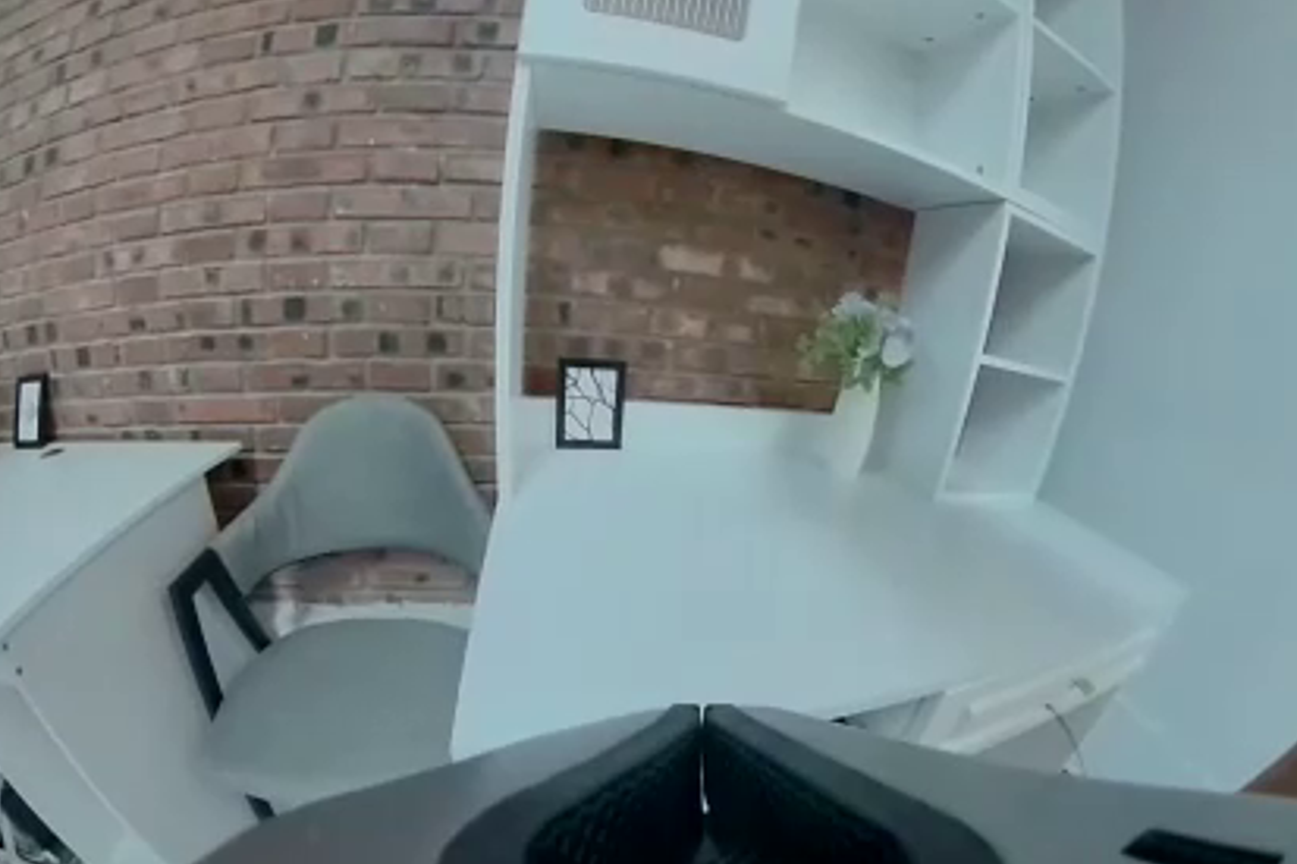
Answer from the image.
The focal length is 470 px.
The width across the small plant located at (858, 347) works out to 14.1 cm.
